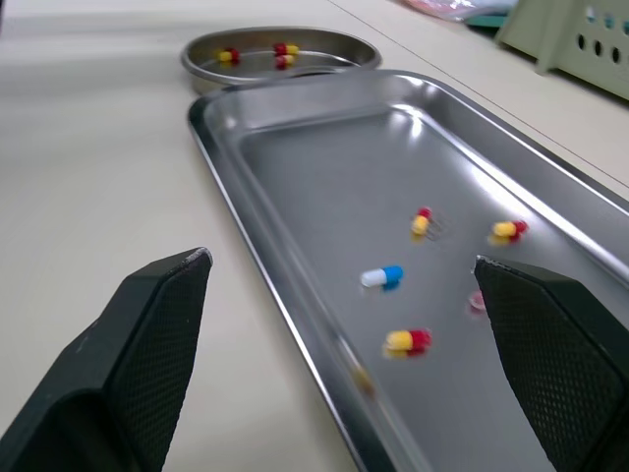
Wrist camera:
What's the depth of the spot at pixel (486, 262) in this frame? In inches, please. A rough figure will do. Format: JSON
=> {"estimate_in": 4}
Tell me the distance from the viewpoint to the spot at pixel (404, 198). In inches, please. A rough figure will do. Format: JSON
=> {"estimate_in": 10}
what's the real distance the spot at pixel (486, 262) to the spot at pixel (314, 165)
In inches, please. A rough figure will do. Format: JSON
=> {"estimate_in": 7}
How far apart are the spot at pixel (393, 161) and the spot at pixel (541, 284) in real space, point to point? In inches, please. A rough figure will do. Format: JSON
=> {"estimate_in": 8}
Please estimate how far the spot at pixel (306, 118) lies from the spot at pixel (404, 198). In inches, please. A rough figure will do. Format: JSON
=> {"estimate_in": 4}
At what distance from the camera does the spot at pixel (314, 165) appear? In inches, please. A rough figure will do. Format: JSON
=> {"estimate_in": 10}
